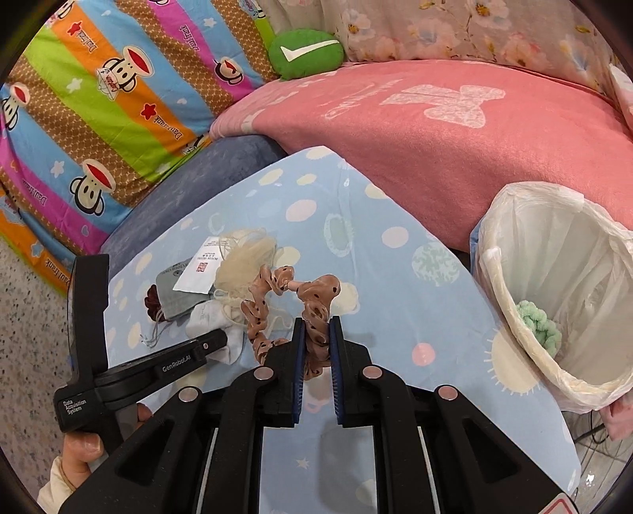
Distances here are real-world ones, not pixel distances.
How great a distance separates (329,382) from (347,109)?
482 millimetres

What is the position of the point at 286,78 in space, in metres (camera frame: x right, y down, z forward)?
(-0.154, -0.913, 0.935)

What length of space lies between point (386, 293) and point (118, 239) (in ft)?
2.84

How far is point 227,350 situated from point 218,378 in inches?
1.34

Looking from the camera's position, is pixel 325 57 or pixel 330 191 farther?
pixel 325 57

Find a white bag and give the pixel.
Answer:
(554,301)

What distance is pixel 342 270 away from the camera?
0.824ft

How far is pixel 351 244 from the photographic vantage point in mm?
268

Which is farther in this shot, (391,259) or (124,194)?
(124,194)

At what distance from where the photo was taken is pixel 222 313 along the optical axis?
0.23 m

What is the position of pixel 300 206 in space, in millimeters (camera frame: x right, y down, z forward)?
(-25, -84, 342)

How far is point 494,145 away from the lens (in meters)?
0.24

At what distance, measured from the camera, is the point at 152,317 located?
0.30m

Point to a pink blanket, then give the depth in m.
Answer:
(435, 127), 0.296 m

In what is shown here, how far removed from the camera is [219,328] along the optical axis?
224 mm

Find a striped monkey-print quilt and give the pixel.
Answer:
[99,99]

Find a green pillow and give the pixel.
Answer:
[305, 51]

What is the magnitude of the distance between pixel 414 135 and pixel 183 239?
1.454ft

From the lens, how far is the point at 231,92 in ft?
2.75

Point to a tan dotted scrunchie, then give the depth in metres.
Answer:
(313, 308), 0.119 metres

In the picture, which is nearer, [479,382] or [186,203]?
[479,382]

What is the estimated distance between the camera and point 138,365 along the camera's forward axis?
0.11 meters
